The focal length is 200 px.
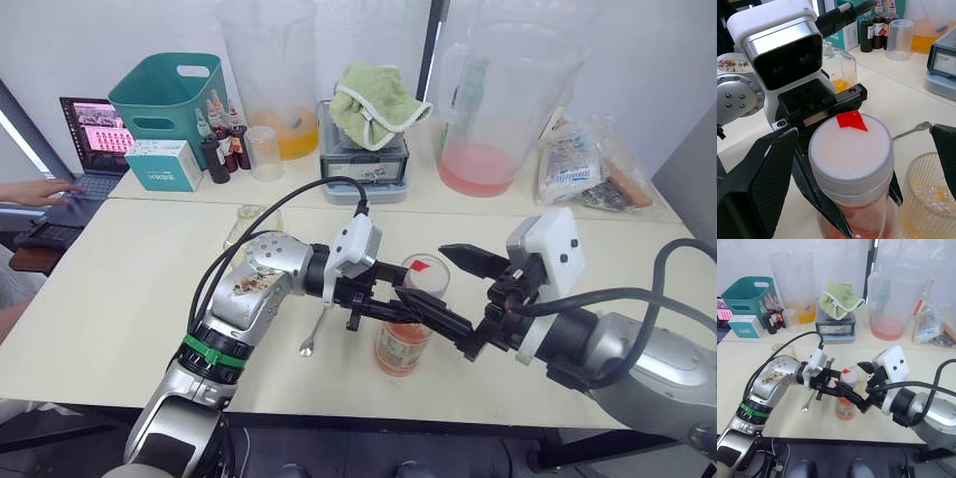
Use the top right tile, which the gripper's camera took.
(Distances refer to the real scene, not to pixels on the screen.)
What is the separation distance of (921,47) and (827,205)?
0.554m

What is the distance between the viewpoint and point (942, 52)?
38.0 cm

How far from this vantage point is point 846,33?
22.40 inches

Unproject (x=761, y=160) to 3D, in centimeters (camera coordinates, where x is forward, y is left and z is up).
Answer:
(6.6, 2.5, -1.4)

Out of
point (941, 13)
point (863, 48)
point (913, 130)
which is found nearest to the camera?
point (913, 130)

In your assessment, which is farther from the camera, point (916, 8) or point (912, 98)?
point (916, 8)

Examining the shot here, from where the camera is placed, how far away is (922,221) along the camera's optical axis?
189mm

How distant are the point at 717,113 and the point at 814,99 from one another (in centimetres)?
11.8

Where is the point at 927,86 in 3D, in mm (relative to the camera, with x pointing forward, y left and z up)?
(419, -201, 73)

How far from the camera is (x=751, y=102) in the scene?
0.666ft

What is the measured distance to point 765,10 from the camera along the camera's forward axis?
0.329 ft

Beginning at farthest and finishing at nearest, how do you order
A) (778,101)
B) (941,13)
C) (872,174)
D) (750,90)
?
(941,13)
(750,90)
(778,101)
(872,174)

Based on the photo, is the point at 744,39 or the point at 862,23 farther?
the point at 862,23

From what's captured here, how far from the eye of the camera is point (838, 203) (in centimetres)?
9.6

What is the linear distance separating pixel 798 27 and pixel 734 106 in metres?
0.131

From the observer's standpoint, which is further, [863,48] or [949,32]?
[863,48]

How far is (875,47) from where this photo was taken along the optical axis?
0.592 m

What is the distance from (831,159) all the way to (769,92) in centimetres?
7.6

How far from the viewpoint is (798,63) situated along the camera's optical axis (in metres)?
0.120

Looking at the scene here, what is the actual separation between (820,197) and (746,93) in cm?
13.4

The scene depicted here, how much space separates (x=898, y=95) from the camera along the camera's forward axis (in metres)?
0.424

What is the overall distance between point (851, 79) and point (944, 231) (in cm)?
25.0

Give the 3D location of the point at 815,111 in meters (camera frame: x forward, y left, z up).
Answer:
(0.132, 0.014, 0.005)
